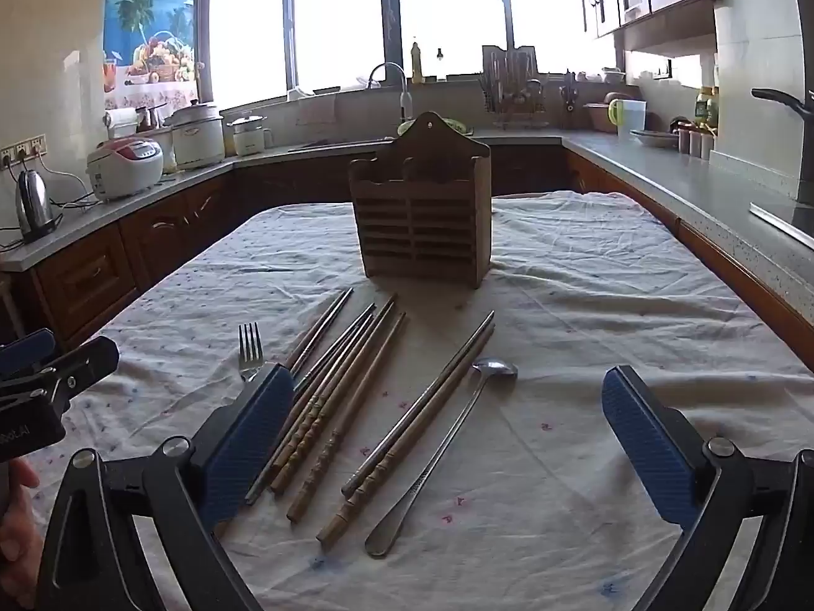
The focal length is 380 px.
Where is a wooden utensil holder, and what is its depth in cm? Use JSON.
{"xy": [421, 199], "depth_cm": 39.0}
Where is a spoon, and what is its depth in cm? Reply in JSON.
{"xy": [383, 535], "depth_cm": 15.7}
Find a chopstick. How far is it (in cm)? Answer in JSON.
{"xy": [431, 389], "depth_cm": 26.4}
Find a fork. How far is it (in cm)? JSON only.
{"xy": [252, 356], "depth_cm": 30.4}
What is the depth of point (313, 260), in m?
0.503
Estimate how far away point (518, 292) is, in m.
0.391
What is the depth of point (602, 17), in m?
1.350
